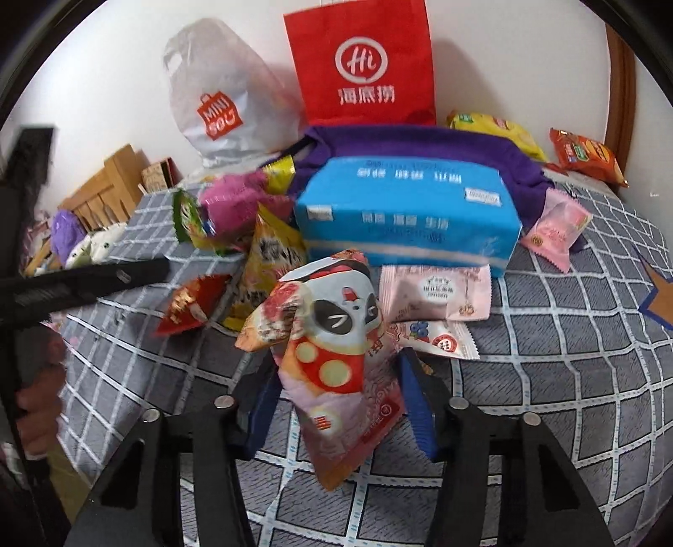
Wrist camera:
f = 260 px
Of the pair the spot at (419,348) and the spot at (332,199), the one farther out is the spot at (332,199).
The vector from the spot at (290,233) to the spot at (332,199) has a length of 0.039 meters.
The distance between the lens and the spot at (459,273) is 0.161 meters.
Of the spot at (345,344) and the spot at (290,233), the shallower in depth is the spot at (345,344).
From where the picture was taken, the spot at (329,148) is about 0.364 meters away.
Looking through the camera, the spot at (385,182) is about 0.170 meters away.
